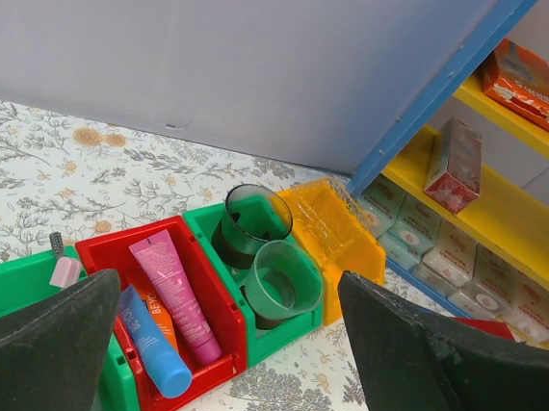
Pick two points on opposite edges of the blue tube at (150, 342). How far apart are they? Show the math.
Physical size ~ 2.5 cm
Edge pixels: (138, 351), (162, 335)
Size in the image = sqrt((162 - 138)**2 + (351 - 335)**2) = 29 px
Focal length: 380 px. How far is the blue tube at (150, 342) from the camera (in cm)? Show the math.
Depth = focal length * physical size / size in the image = 380 * 2.5 / 29 = 32.8 cm
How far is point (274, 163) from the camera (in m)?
0.673
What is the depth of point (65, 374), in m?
0.102
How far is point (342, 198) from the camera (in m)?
0.535
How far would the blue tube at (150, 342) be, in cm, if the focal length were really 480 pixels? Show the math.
Depth = focal length * physical size / size in the image = 480 * 2.5 / 29 = 41.4 cm
